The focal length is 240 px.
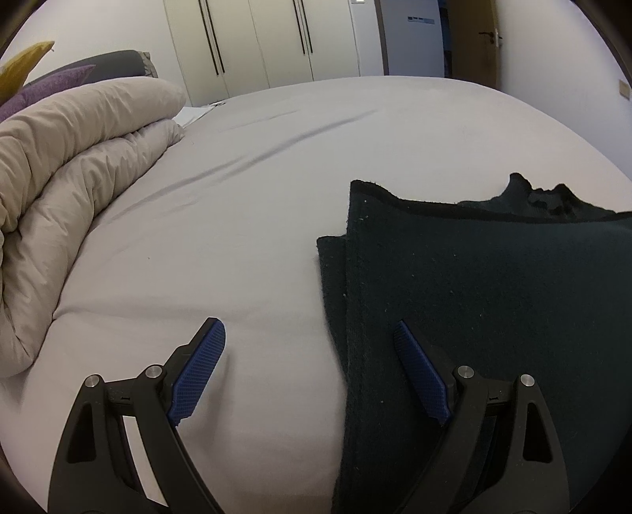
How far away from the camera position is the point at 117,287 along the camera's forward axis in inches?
9.07

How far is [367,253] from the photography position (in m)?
0.191

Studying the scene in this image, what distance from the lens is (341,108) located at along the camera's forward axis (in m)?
0.577

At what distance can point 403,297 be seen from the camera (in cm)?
16.4

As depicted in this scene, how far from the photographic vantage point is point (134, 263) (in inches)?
10.11

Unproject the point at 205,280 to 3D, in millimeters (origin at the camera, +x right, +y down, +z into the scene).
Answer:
(-102, 23, 217)

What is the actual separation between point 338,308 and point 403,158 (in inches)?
10.69

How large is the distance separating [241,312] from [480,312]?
18.5cm

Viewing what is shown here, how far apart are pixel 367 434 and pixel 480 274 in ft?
0.471

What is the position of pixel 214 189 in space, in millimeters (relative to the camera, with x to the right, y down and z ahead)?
(-152, -104, 347)

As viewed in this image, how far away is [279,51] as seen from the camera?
1565 millimetres

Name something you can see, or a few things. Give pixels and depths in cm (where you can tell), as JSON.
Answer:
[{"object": "rolled beige duvet", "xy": [75, 174]}, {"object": "dark green folded garment", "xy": [482, 301], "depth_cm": 14.7}, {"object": "door", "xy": [474, 40]}, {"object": "grey bed sheet", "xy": [257, 198], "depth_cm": 30.2}]

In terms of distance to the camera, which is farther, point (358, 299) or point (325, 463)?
point (358, 299)

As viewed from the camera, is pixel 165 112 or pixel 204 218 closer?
pixel 204 218

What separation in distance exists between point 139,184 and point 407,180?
0.570 m

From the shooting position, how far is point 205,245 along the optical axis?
25.4 centimetres

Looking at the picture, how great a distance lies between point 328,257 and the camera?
200mm

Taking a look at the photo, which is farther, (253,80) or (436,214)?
(253,80)
